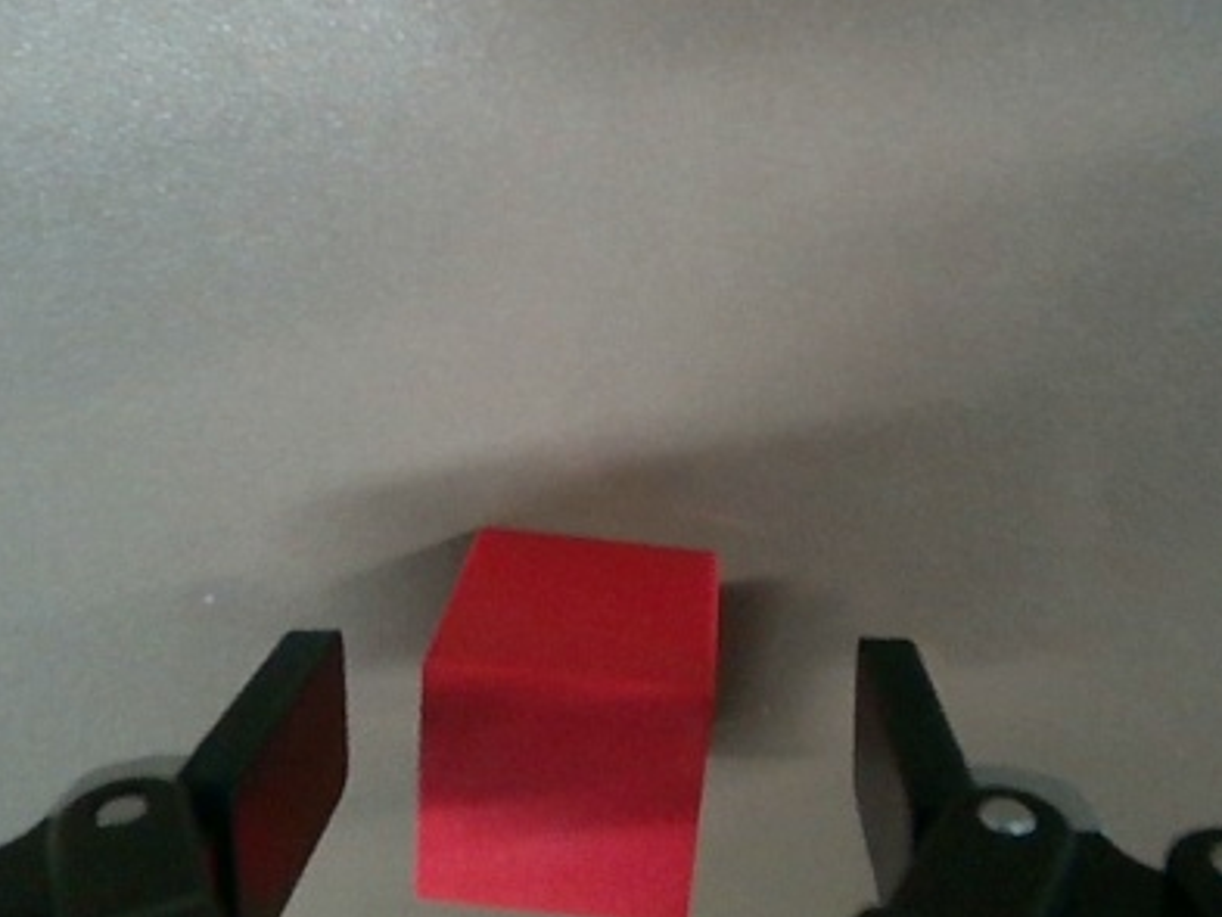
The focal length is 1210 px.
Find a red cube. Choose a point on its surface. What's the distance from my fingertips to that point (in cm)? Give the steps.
Where the fingertips would meet: pixel (598, 739), depth ≈ 16.4 cm
Red cube: pixel (567, 735), depth ≈ 14.6 cm
Forward = object depth - fingertip depth = 14.6 - 16.4 = -1.8 cm
Right of the fingertips ≈ -0.3 cm
Down from the fingertips ≈ -0.7 cm
Distance = √(forward² + right² + down²) = √((-1.8)² + (-0.3)² + (-0.7)²) = 2.0 cm
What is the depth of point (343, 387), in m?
0.168
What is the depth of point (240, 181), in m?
0.161
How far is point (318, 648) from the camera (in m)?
0.148
